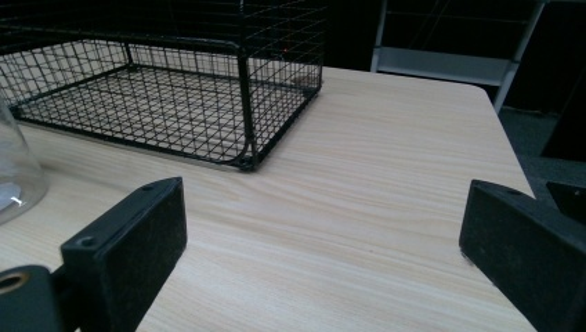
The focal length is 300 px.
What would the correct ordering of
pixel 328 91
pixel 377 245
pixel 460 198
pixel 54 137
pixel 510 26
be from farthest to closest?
1. pixel 510 26
2. pixel 328 91
3. pixel 54 137
4. pixel 460 198
5. pixel 377 245

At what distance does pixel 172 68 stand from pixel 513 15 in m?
1.98

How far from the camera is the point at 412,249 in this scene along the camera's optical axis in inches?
7.64

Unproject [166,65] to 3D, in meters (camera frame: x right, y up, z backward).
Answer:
(-0.214, 0.170, -0.508)

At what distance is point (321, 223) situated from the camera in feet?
0.70

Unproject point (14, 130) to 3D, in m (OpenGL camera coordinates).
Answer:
(-0.194, 0.024, -0.208)

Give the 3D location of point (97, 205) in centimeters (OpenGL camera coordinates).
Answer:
(-14.6, -3.0, -22.3)

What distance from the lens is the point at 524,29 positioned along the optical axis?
5.353 ft

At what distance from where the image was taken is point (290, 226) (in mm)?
210

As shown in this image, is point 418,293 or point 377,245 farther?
point 377,245

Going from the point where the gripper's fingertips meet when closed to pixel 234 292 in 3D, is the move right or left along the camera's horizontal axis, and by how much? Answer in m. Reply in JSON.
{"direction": "left", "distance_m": 0.041}

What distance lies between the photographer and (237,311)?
0.16m

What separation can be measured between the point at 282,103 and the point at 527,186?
10.37 inches

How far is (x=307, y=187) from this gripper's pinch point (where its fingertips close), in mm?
134

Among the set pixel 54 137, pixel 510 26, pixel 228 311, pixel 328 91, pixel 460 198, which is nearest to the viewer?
pixel 228 311

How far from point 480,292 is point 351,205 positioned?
0.10 meters

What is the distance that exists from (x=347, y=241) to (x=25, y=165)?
9.22 inches

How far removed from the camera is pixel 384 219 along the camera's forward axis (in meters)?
0.22

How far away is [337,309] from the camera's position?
6.32 inches

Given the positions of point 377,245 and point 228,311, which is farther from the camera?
point 377,245

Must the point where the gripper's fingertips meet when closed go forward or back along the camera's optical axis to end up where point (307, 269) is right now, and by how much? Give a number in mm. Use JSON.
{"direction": "forward", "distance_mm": 69}

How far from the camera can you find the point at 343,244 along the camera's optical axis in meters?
0.20

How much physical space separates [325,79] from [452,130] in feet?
0.67

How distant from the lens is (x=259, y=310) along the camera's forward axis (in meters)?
0.16

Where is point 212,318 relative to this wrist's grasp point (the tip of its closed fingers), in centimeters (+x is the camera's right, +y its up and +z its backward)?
(-5.0, -7.3, -4.2)

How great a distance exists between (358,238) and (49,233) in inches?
8.20
